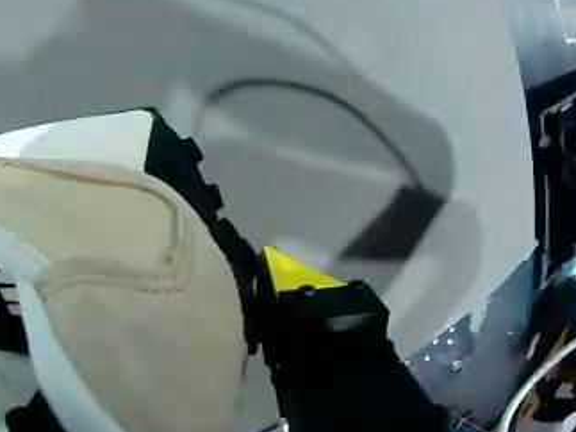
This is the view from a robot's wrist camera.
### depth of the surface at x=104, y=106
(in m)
0.31 metres.

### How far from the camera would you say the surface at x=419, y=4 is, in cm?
47 centimetres.

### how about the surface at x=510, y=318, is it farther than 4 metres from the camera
No.

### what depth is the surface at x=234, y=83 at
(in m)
0.37 metres.

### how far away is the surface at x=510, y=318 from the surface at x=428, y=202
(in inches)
90 inches.

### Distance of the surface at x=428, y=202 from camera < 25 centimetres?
No.

